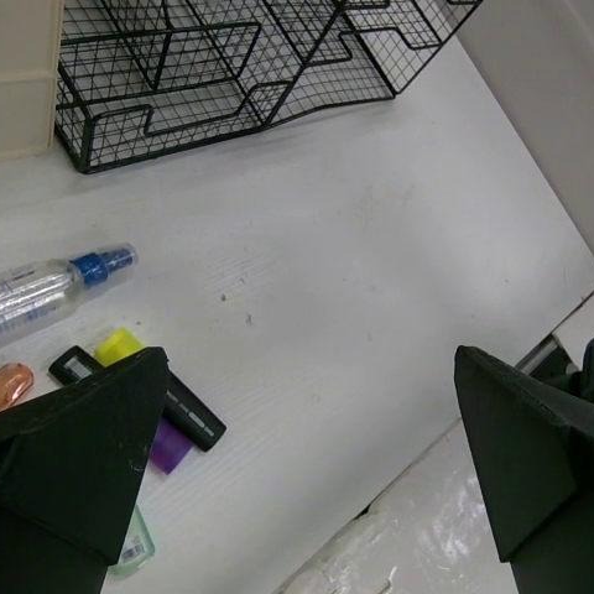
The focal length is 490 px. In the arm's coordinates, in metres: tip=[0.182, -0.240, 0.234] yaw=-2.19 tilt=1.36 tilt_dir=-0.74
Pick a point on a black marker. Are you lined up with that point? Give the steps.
Black marker: pixel (193, 413)
Spot straight below the gripper: (155, 453)
Error right in the picture ≈ 0.019 m
Error up in the picture ≈ 0.026 m
Picture right, in the arm's axes = (cos(yaw), sin(yaw)) = (cos(-2.19), sin(-2.19)) = (-0.580, -0.814)
Picture up, in the arm's axes = (-sin(yaw), cos(yaw)) = (0.814, -0.580)
Move = error right × picture right + error up × picture up = 0.019 × (-0.580, -0.814) + 0.026 × (0.814, -0.580) = (0.010, -0.031) m
Target = tip + move = (0.182, -0.240) + (0.010, -0.031) = (0.192, -0.271) m
Distance to move = √(0.010² + (-0.031)²) = 0.033 m
Lined up (within 0.02 m)? 0.033 ≥ 0.02, so no
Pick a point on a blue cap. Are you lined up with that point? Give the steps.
Blue cap: pixel (92, 269)
Spot straight below the gripper: (155, 453)
Error right in the picture ≈ -0.063 m
Error up in the picture ≈ 0.112 m
Picture right, in the arm's axes = (cos(yaw), sin(yaw)) = (cos(-2.19), sin(-2.19)) = (-0.580, -0.814)
Picture up, in the arm's axes = (-sin(yaw), cos(yaw)) = (0.814, -0.580)
Move = error right × picture right + error up × picture up = -0.063 × (-0.580, -0.814) + 0.112 × (0.814, -0.580) = (0.128, -0.014) m
Target = tip + move = (0.182, -0.240) + (0.128, -0.014) = (0.310, -0.254) m
Distance to move = √(0.128² + (-0.014)²) = 0.129 m
Lined up (within 0.02 m)? 0.129 ≥ 0.02, so no
